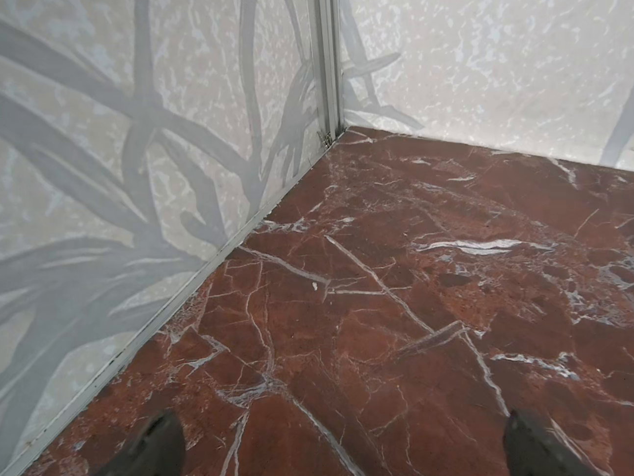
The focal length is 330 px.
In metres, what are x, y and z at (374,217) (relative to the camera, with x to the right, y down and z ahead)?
(0.064, -0.020, 0.352)

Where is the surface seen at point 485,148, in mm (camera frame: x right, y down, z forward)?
(225, -111, 424)

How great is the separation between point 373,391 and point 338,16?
0.46 m

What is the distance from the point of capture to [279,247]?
0.34 meters

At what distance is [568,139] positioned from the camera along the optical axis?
1.335 ft

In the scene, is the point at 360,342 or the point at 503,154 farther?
the point at 503,154

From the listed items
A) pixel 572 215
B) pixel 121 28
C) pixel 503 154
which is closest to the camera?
pixel 121 28

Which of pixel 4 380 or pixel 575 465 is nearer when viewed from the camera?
pixel 575 465

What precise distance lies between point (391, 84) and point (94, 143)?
38.2 cm

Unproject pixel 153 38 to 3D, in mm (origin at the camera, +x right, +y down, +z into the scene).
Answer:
(-135, -157, 292)

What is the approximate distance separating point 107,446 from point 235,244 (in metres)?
0.18

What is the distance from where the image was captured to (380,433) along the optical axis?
0.20 meters

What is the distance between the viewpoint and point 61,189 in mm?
262

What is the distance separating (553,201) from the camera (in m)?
0.34

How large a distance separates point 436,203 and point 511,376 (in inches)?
7.36

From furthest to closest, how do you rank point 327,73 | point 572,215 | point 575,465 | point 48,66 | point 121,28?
1. point 327,73
2. point 572,215
3. point 121,28
4. point 48,66
5. point 575,465

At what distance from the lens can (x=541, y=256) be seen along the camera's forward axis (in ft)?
0.94

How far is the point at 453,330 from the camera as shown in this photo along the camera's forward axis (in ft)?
0.81

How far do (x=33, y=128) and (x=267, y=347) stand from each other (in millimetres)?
212

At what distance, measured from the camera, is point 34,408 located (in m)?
0.28

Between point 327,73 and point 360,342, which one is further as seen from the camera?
point 327,73

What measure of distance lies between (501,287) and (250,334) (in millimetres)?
211

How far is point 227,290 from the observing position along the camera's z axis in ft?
0.99
